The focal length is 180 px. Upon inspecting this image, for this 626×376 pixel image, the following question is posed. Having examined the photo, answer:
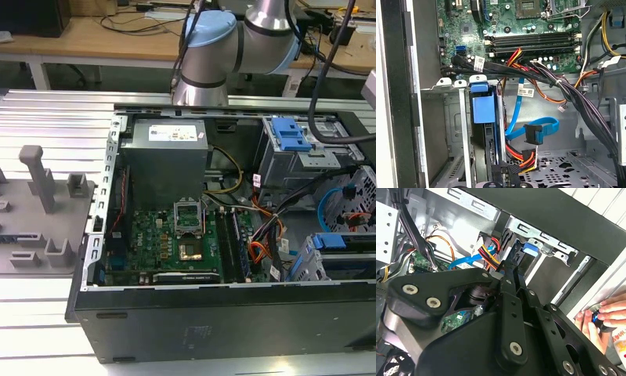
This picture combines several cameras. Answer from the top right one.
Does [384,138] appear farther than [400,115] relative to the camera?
Yes

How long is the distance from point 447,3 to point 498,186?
1.006ft

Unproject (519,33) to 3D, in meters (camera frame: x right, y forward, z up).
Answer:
(0.032, 0.323, 0.104)

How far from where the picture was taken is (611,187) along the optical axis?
20.5 cm

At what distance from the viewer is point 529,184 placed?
4.50 inches

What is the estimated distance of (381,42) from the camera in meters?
0.34

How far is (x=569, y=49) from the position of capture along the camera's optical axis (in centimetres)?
31.1

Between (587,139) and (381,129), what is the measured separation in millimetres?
364

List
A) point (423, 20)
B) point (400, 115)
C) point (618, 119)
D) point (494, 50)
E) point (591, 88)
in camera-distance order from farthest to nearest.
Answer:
point (494, 50)
point (591, 88)
point (423, 20)
point (618, 119)
point (400, 115)

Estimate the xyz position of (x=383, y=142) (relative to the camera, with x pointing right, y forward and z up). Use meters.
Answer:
(-0.226, 0.335, -0.093)

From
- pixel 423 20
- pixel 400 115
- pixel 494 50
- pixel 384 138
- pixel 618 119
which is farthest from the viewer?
pixel 384 138

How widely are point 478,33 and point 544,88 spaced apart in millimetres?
149

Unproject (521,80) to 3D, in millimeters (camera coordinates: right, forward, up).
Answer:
(31, 278, 20)

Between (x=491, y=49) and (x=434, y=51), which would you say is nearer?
(x=434, y=51)

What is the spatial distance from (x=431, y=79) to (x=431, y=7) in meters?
0.13

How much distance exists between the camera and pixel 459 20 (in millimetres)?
321

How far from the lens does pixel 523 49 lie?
312 mm

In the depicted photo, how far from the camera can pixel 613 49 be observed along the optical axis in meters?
0.33

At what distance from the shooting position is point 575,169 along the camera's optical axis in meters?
0.27

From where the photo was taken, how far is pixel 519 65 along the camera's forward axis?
277 millimetres

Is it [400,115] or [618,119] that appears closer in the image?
[400,115]

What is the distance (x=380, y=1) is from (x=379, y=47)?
21.0cm

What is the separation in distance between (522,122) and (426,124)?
17.4 centimetres
